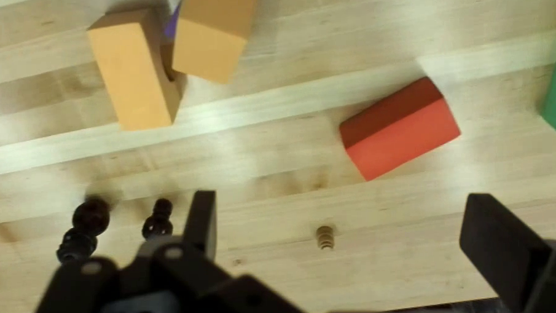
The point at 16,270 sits 18.3 inches from the camera.
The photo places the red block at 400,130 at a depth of 12.6 inches.
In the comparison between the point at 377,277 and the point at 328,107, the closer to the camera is the point at 328,107.
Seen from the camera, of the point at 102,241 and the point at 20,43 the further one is the point at 102,241.
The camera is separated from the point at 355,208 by 16.3 inches.
